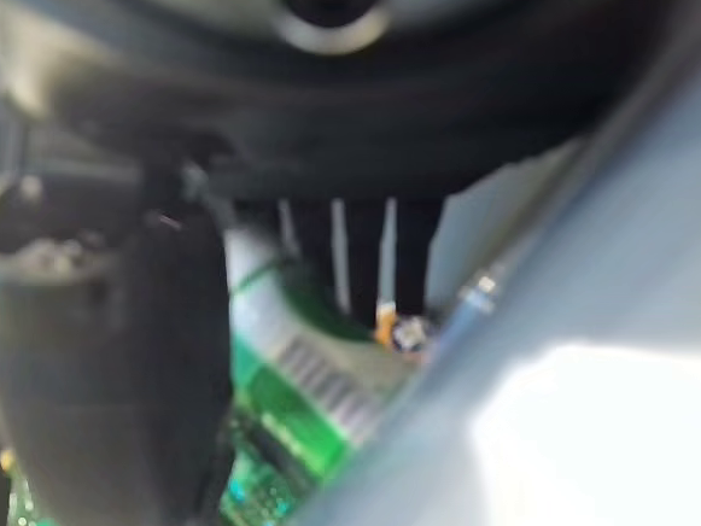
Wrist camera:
- Now find how far point [126, 405] is from point [284, 420]. [centimetres] Digits only.
= 4.0
- Judging from the image, how far is point [217, 383] from point [558, 105] in centimetres? Digits only.
= 8.4
- Work out how far point [168, 448] is from the camera's viewpoint. [centimetres] Digits only.
= 6.8
- If I drew a straight line from point [80, 431] to point [285, 139], how long would it be in centimetres? Digits only.
= 6.2
- Distance from camera: which is greater, point [558, 105] or point [284, 420]?
= point [284, 420]
- What is the distance between the camera and point [126, 405] in centimetres? Digits only.
= 6.2
- How far away does point [80, 431] sit from the point where this was shot in centimetres? Digits only.
= 6.2
